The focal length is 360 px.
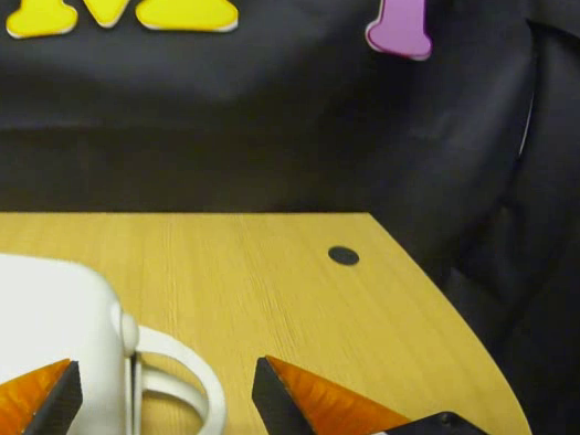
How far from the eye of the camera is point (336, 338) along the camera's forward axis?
40.6cm

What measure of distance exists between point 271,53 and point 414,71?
0.891 feet

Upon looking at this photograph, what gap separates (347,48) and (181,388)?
0.557m

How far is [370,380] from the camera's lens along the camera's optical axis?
1.175 feet

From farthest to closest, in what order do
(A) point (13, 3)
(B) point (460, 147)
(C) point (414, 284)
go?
(B) point (460, 147), (C) point (414, 284), (A) point (13, 3)

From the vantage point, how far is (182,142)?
1.635 ft

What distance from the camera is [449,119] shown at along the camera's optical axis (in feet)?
2.028

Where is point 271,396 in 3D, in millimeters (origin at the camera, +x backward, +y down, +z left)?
(-128, 83, 2)

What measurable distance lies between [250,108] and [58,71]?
29.0 centimetres

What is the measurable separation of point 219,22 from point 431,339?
568 mm

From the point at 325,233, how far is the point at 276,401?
1.649ft

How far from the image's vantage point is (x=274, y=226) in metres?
0.607

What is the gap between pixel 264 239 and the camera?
566mm

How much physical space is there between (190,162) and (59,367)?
0.452 metres

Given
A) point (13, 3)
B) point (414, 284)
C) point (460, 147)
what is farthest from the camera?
point (460, 147)

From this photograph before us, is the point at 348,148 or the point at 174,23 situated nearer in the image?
the point at 174,23

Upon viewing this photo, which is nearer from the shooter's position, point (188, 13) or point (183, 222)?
point (188, 13)

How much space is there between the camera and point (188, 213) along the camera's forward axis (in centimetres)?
57.7

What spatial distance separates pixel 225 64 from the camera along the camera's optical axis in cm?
45.1

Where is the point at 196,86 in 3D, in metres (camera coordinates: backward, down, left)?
(-0.453, -0.212, 0.122)

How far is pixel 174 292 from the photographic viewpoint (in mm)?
418

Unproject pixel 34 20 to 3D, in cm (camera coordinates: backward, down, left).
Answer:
(-31.4, -32.3, 32.0)

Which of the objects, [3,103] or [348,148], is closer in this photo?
[3,103]
